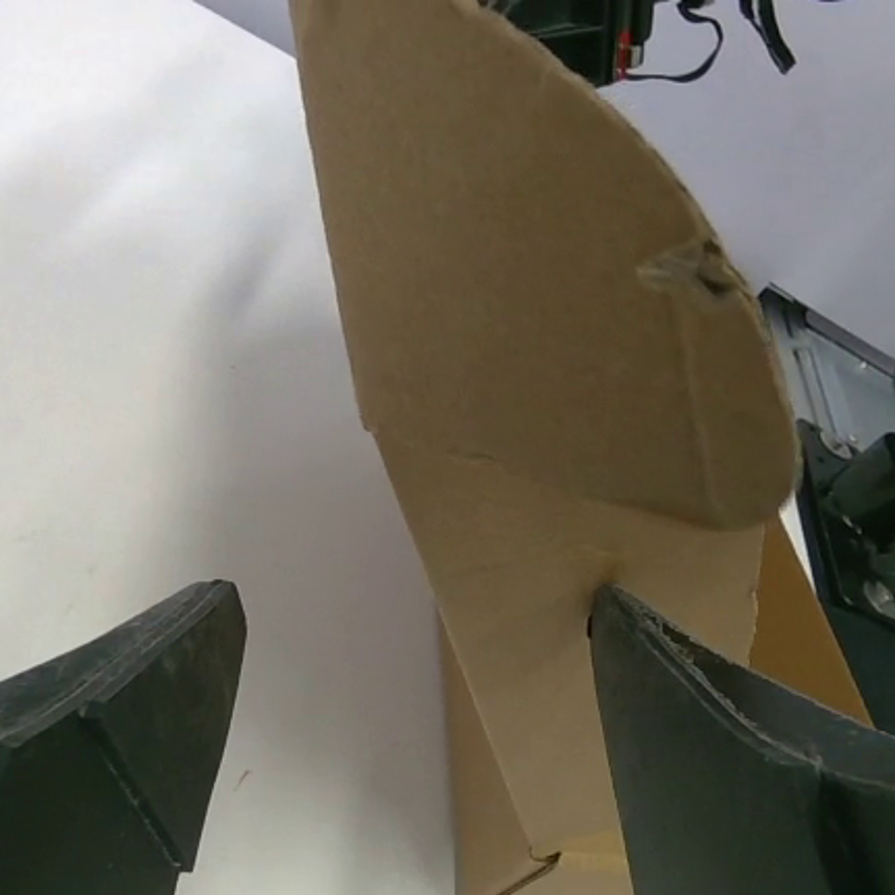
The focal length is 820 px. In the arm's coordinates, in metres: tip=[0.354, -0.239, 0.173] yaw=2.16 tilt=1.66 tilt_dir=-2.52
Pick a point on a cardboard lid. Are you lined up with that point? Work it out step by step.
Cardboard lid: pixel (551, 322)
Spot straight below the gripper: (406, 587)
Gap right in the picture ≈ -0.004 m
Gap up in the picture ≈ 0.004 m
Picture right, in the arm's axes = (cos(yaw), sin(yaw)) = (cos(2.16), sin(2.16)) = (-0.556, 0.831)
Picture up, in the arm's axes = (-sin(yaw), cos(yaw)) = (-0.831, -0.556)
Move = gap right × picture right + gap up × picture up = -0.004 × (-0.556, 0.831) + 0.004 × (-0.831, -0.556) = (-0.001, -0.006) m
Goal = tip + move = (0.354, -0.239) + (-0.001, -0.006) = (0.353, -0.245) m
Length of the move = √((-0.001)² + (-0.006)²) = 0.006 m
Lined up (within 0.02 m)? 0.006 < 0.02, so yes
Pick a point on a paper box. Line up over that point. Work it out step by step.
Paper box: pixel (576, 410)
Spot straight below the gripper: (406, 587)
Gap right in the picture ≈ 0.006 m
Gap up in the picture ≈ 0.000 m
Picture right, in the arm's axes = (cos(yaw), sin(yaw)) = (cos(2.16), sin(2.16)) = (-0.556, 0.831)
Picture up, in the arm's axes = (-sin(yaw), cos(yaw)) = (-0.831, -0.556)
Move = gap right × picture right + gap up × picture up = 0.006 × (-0.556, 0.831) + 0.000 × (-0.831, -0.556) = (-0.003, 0.005) m
Goal = tip + move = (0.354, -0.239) + (-0.003, 0.005) = (0.351, -0.234) m
Length of the move = √((-0.003)² + 0.005²) = 0.006 m
Lined up already (within 0.02 m)? 0.006 < 0.02, so yes
